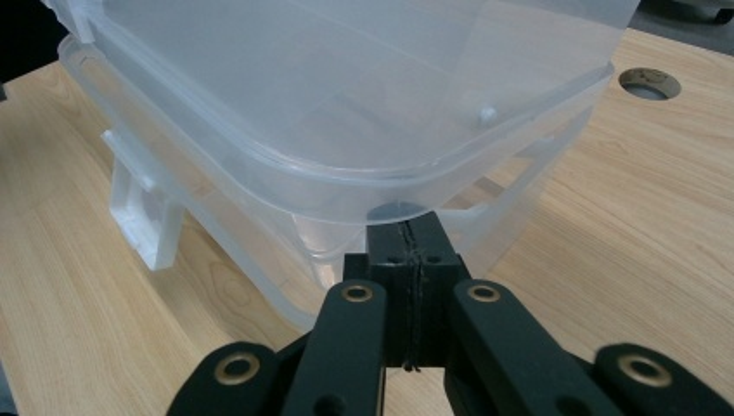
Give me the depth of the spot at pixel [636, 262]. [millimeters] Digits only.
238
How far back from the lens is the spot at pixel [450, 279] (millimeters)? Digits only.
83
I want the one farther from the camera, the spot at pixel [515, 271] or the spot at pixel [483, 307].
spot at pixel [515, 271]
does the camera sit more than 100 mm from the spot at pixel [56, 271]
yes
